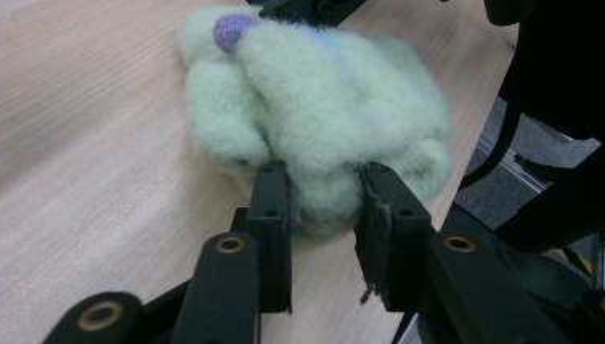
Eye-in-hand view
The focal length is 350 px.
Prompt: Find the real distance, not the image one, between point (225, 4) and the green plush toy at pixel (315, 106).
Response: approximately 4.1 inches

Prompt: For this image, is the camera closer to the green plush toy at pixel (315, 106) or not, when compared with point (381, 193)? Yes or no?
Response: no

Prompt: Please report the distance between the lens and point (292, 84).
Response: approximately 4.1 inches

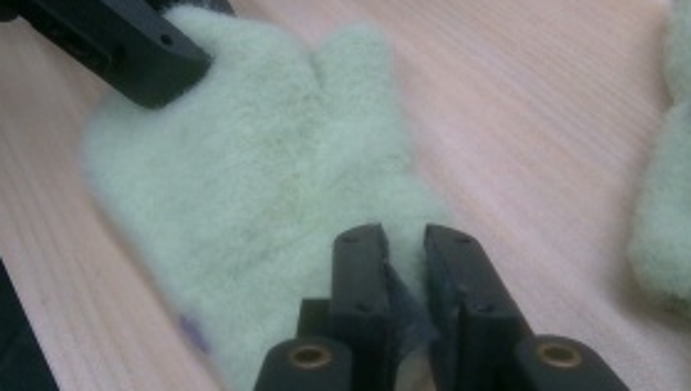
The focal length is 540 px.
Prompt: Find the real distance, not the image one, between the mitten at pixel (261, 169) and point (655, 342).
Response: approximately 3.5 inches

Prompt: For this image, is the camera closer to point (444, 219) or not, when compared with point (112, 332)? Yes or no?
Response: yes

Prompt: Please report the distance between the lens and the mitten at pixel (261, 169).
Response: approximately 4.0 inches

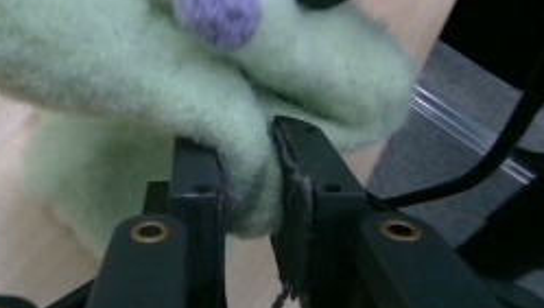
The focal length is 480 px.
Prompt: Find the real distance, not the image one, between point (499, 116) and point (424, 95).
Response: approximately 8.3 inches

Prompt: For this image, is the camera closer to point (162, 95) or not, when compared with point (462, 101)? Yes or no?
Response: yes

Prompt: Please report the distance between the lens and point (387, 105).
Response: approximately 4.5 inches

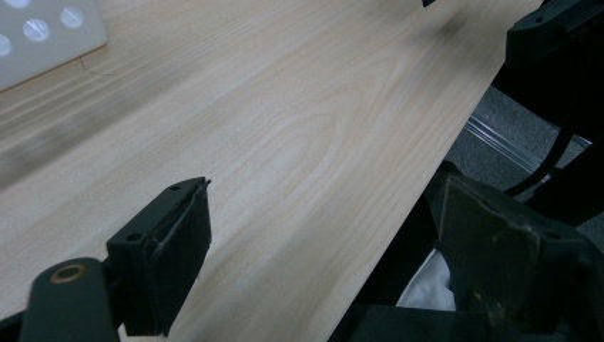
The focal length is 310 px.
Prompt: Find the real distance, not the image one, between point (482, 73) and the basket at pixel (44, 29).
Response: approximately 10.1 inches

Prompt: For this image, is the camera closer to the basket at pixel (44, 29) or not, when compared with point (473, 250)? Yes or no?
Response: no

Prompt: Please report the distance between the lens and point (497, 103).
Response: approximately 46.8 inches

